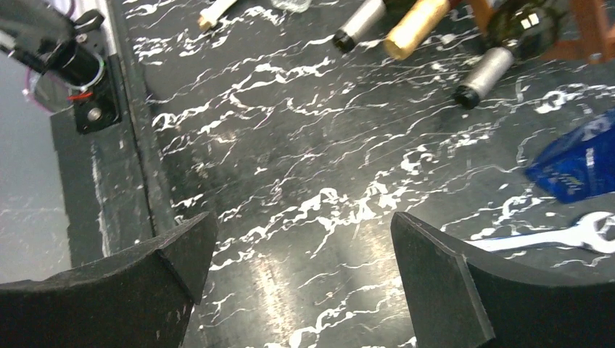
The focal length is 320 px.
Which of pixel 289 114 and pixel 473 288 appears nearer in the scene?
pixel 473 288

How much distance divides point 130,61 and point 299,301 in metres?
0.46

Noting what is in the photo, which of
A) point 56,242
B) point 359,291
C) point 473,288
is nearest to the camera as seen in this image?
point 473,288

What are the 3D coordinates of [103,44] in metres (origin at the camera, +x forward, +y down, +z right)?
(0.518, -0.221, -0.341)

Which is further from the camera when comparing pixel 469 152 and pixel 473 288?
pixel 469 152

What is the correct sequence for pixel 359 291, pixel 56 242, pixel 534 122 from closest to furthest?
pixel 359 291 < pixel 534 122 < pixel 56 242

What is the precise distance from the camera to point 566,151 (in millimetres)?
322

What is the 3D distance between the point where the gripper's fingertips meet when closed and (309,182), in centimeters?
26.9

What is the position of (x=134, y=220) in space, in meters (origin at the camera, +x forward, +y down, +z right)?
(0.437, 0.061, -0.243)

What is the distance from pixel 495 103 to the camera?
16.34 inches

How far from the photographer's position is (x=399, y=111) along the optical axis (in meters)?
0.43

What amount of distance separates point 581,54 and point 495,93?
0.09 metres

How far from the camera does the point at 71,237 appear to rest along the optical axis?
0.44m

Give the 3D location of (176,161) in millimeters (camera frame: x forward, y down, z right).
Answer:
(450, -23, -189)

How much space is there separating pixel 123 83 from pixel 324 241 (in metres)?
0.40

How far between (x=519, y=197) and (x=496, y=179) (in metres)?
0.03

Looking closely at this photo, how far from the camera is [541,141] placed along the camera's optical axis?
0.40 meters

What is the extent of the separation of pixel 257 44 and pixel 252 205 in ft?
0.82

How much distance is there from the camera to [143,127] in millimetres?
474

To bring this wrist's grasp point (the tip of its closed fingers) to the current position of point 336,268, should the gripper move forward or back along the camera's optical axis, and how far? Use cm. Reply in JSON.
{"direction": "forward", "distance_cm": 23.7}

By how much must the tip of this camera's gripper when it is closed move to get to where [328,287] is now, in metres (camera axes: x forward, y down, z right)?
(0.233, 0.115, 0.027)

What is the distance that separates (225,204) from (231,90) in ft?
0.56

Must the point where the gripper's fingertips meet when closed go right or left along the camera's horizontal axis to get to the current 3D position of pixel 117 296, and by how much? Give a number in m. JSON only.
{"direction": "left", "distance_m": 0.042}

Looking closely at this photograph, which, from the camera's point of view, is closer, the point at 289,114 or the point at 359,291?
the point at 359,291

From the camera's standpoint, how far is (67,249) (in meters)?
0.43

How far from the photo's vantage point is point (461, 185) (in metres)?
0.39

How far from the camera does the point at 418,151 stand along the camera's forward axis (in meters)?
0.41
